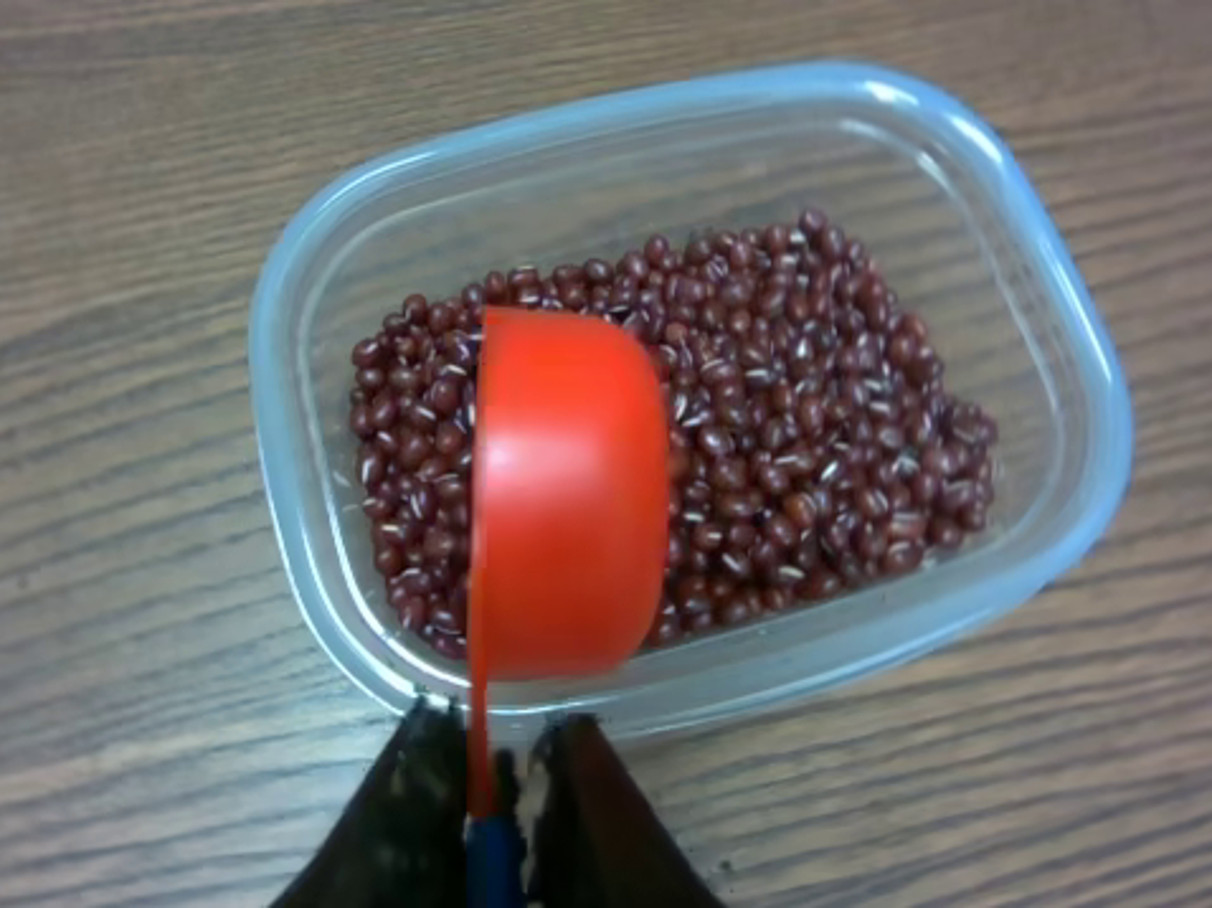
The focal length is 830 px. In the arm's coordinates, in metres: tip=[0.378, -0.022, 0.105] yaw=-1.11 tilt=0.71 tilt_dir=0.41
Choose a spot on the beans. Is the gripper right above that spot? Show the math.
Beans: pixel (807, 432)
Spot straight below the gripper: (508, 736)
Gap right in the picture ≈ 0.065 m
Gap up in the picture ≈ 0.061 m
Picture right, in the arm's axes = (cos(yaw), sin(yaw)) = (cos(-1.11), sin(-1.11)) = (0.445, -0.896)
Picture up, in the arm's axes = (-sin(yaw), cos(yaw)) = (0.896, 0.445)
Move = gap right × picture right + gap up × picture up = 0.065 × (0.445, -0.896) + 0.061 × (0.896, 0.445) = (0.084, -0.031) m
New position = tip + move = (0.378, -0.022) + (0.084, -0.031) = (0.462, -0.053) m
Length of the move = √(0.084² + (-0.031)²) = 0.090 m
Lined up (within 0.02 m)? 0.090 ≥ 0.02, so no
